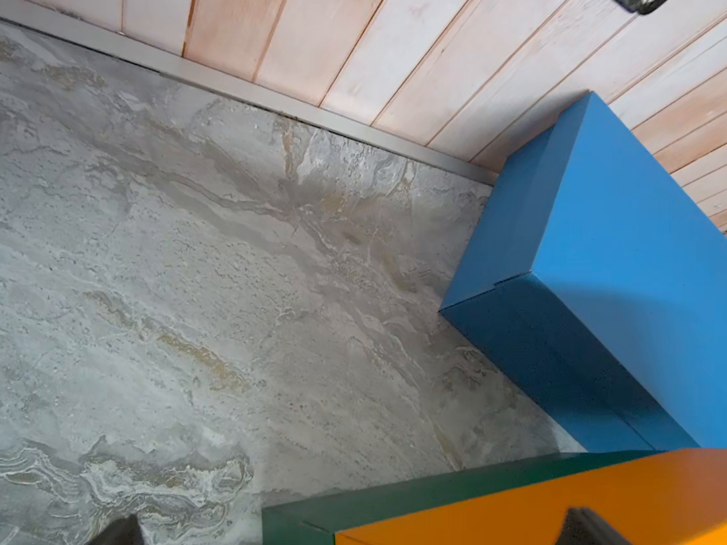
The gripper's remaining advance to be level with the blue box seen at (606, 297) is 26.2cm.
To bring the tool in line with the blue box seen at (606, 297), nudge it right.
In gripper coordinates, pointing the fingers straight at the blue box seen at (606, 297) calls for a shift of 21.4cm to the right and 8.8cm down.
